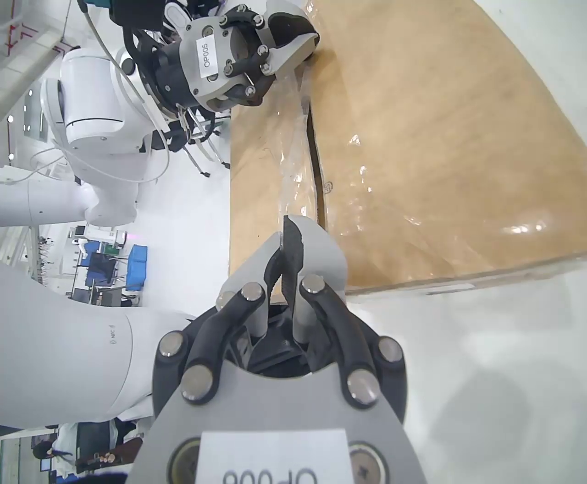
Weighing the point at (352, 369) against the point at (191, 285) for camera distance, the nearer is the point at (352, 369).
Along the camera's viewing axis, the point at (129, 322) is 46.6 centimetres out.
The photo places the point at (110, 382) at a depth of 38.8 centimetres.
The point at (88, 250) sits 365.0 centimetres from the camera.
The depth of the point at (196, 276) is 205.5 centimetres.
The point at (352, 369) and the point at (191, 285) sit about 223.9 centimetres from each other.
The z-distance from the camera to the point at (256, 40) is 18.8 centimetres.
